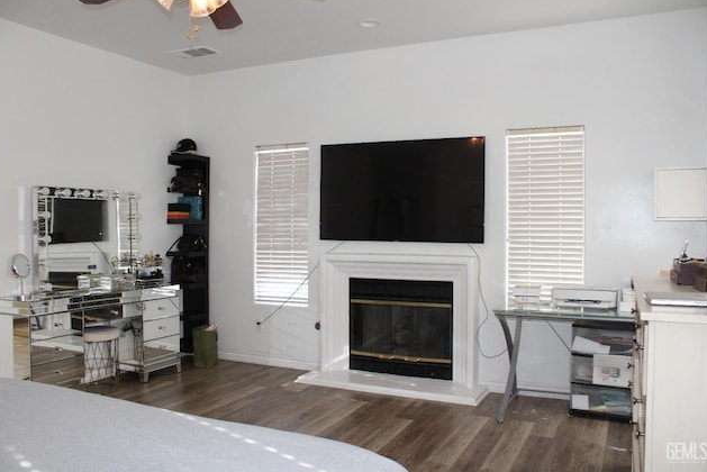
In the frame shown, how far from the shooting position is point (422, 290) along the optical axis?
492 centimetres

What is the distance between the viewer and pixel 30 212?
4516mm

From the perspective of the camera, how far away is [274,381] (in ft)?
16.5

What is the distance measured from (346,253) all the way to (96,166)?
88.7 inches

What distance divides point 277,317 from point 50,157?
7.69ft

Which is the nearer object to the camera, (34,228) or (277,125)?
(34,228)

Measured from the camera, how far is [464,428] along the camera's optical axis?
12.7 feet

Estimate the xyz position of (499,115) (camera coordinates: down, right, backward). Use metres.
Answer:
(-0.94, 1.13, -4.63)

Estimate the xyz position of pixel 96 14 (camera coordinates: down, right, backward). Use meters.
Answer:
(-1.57, -1.82, -4.22)

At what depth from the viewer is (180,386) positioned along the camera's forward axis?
192 inches

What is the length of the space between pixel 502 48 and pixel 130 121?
328cm

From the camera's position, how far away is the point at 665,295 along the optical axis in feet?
7.16

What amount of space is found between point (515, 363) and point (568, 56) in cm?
227

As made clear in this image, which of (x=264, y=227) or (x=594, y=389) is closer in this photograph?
(x=594, y=389)

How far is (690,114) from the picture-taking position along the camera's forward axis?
13.4 feet

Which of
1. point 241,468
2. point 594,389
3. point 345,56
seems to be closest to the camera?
point 241,468

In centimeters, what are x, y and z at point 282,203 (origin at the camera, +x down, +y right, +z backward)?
(-30, -66, -557)

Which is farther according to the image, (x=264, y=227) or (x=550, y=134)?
(x=264, y=227)

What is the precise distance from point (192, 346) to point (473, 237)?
116 inches

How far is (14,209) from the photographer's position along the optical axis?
4.41 meters

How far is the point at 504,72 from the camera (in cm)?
461

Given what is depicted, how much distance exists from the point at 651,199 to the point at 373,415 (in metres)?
2.47

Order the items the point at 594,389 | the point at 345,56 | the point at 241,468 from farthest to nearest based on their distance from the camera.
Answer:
the point at 345,56, the point at 594,389, the point at 241,468
